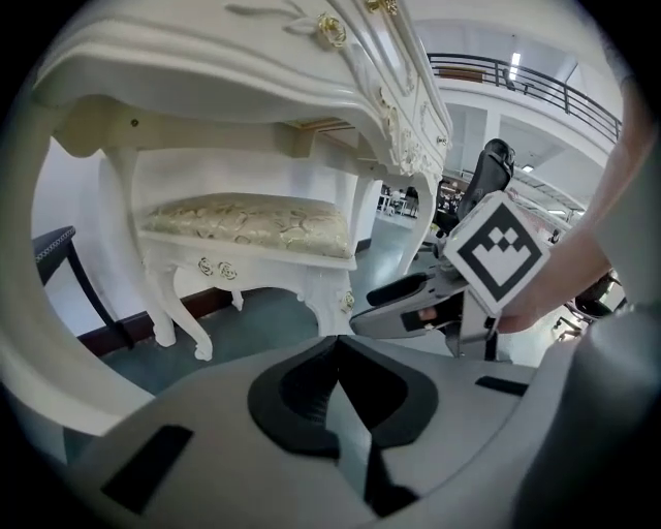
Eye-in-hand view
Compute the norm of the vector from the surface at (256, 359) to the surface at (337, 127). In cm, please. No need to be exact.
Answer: roughly 50 cm
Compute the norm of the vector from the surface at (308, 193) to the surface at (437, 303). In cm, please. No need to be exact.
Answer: roughly 51 cm
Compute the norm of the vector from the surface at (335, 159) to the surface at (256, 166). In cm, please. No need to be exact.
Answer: roughly 33 cm
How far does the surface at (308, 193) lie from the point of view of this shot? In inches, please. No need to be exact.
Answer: roughly 20 in
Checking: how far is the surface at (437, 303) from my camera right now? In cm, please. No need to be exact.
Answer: roughly 12 cm
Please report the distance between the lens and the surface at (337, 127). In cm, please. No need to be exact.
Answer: roughly 34 cm
